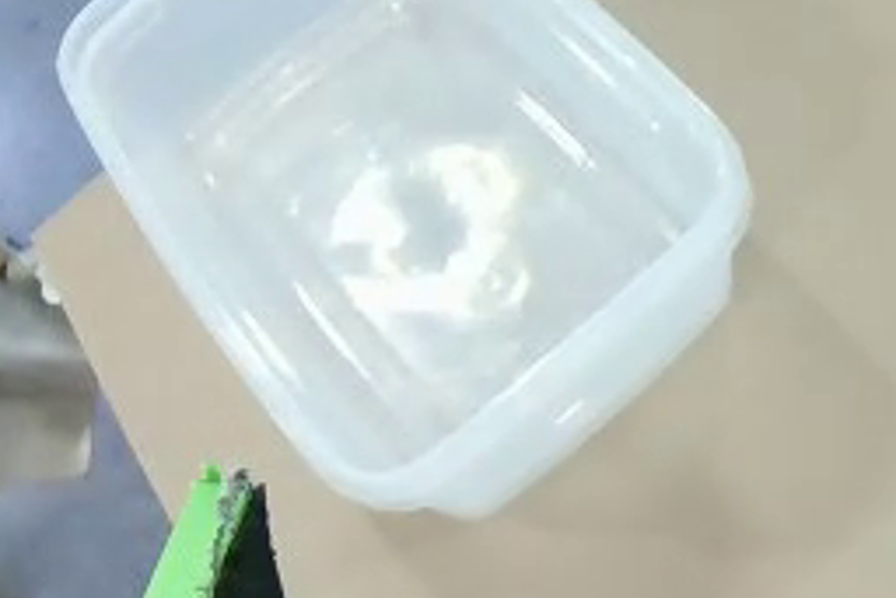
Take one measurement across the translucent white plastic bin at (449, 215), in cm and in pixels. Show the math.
Actual span ≈ 21.3 cm
Edge pixels: (210, 327), (597, 5)
Span in pixels = √((597 - 210)² + (327 - 5)²) = 503 px
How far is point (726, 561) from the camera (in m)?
0.528
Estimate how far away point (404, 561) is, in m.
0.557
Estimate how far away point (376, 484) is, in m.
0.454
